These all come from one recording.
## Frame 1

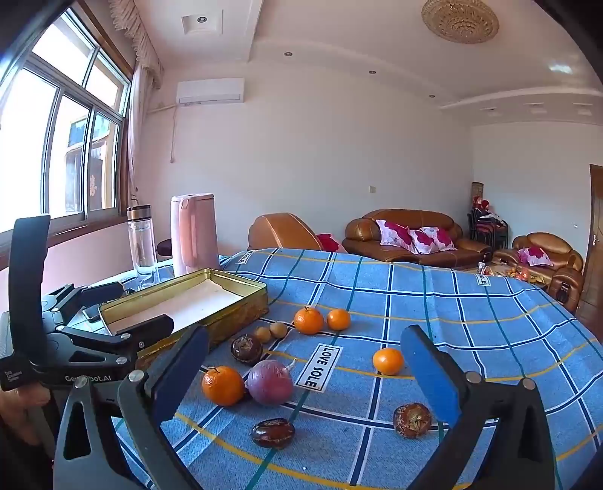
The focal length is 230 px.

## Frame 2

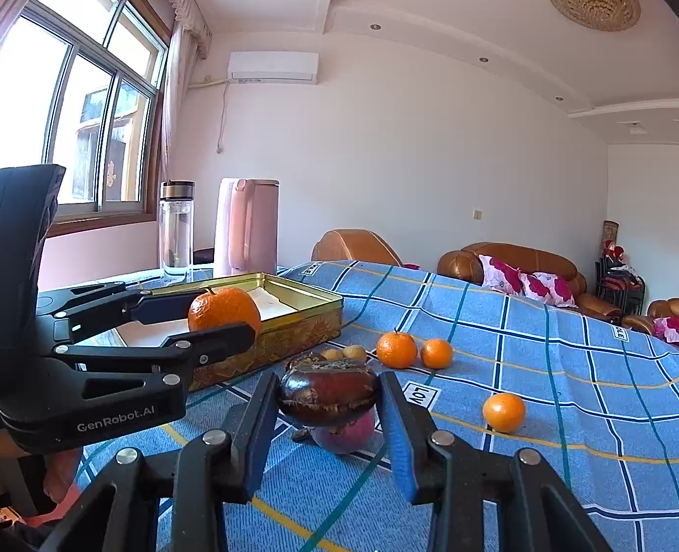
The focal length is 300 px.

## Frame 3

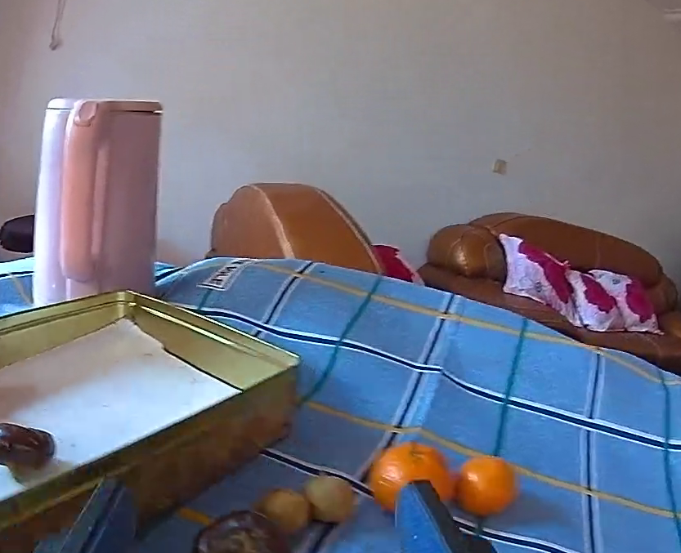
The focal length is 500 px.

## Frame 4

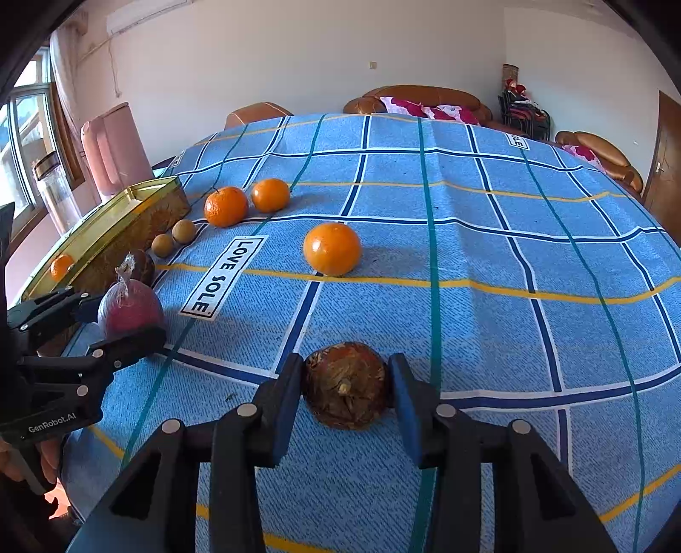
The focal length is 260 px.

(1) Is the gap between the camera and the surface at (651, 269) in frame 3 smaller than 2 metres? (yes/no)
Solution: no
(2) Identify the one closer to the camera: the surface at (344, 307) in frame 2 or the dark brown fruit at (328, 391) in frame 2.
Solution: the dark brown fruit at (328, 391) in frame 2
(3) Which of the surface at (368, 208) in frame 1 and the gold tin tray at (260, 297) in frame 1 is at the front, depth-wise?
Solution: the gold tin tray at (260, 297) in frame 1
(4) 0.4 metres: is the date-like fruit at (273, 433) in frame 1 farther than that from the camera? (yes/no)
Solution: no
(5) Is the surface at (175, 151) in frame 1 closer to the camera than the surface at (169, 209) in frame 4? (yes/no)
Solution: no
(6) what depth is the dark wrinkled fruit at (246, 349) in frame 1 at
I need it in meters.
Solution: 0.28 metres
